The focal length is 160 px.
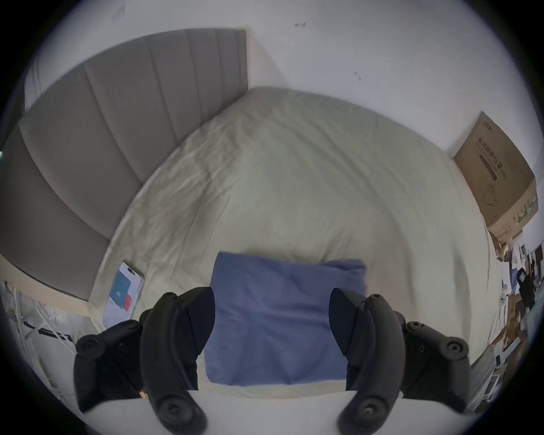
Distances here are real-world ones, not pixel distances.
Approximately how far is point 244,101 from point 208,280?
26.60 inches

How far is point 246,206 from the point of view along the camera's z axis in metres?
0.296

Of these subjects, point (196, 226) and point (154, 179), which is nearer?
point (196, 226)

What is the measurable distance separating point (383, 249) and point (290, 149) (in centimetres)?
31.3

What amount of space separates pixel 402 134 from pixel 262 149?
73.3cm

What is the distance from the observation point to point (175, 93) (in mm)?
328

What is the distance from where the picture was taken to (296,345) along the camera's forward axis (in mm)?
175

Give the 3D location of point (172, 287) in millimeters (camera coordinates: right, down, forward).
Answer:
(-163, 113, 214)

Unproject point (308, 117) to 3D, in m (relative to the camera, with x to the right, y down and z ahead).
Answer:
(0.130, -0.357, 0.492)

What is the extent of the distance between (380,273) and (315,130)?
0.430m

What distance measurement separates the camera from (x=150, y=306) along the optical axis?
192mm

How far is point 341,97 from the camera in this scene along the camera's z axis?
0.680 meters

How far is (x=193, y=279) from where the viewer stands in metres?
0.224

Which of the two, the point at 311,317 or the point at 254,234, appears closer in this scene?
the point at 311,317

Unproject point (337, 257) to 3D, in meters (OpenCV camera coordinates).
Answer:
(0.111, 0.067, 0.253)

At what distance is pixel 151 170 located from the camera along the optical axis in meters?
0.350

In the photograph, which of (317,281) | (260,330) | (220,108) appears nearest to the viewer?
(260,330)

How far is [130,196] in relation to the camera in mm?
296

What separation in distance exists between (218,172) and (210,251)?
17.8 cm

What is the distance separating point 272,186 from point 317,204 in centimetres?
9.6

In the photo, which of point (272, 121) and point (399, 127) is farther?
point (399, 127)

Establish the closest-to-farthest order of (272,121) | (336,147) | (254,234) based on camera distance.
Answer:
(254,234), (336,147), (272,121)

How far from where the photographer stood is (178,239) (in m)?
0.256
